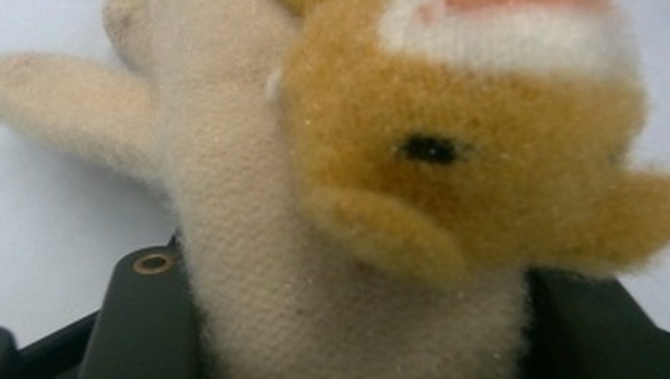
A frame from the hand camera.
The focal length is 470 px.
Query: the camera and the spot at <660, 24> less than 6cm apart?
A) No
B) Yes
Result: A)
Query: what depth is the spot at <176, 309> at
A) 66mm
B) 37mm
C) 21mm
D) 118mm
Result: A)
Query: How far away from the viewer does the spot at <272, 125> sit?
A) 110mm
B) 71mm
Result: B)
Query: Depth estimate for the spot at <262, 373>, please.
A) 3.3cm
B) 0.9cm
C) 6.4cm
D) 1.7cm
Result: C)
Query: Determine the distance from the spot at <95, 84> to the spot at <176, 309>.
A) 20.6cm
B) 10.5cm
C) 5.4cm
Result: C)
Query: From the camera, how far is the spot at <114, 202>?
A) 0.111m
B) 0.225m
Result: A)
